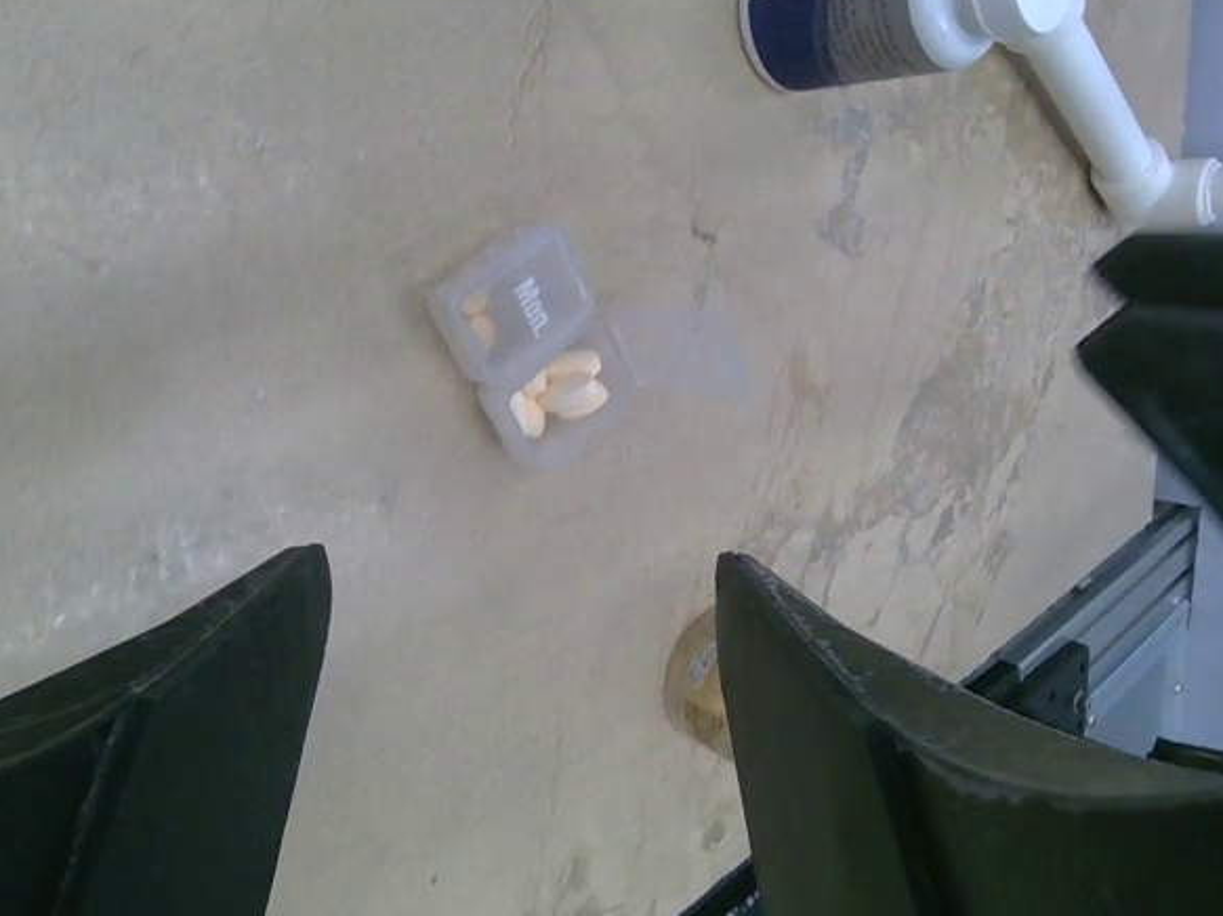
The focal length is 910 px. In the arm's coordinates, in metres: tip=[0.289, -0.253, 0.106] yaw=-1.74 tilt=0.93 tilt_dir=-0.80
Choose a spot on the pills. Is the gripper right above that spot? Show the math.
Pills: pixel (562, 396)
Spot straight below the gripper: (289, 474)
Gap right in the image ≈ 0.072 m
Gap up in the image ≈ 0.016 m
Image right, in the arm's axes = (cos(yaw), sin(yaw)) = (cos(-1.74), sin(-1.74)) = (-0.168, -0.986)
Image up, in the arm's axes = (-sin(yaw), cos(yaw)) = (0.986, -0.168)
Move = gap right × image right + gap up × image up = 0.072 × (-0.168, -0.986) + 0.016 × (0.986, -0.168) = (0.004, -0.074) m
Target = tip + move = (0.289, -0.253) + (0.004, -0.074) = (0.293, -0.327) m
Length of the move = √(0.004² + (-0.074)²) = 0.074 m
Lined up (within 0.02 m)? 0.074 ≥ 0.02, so no
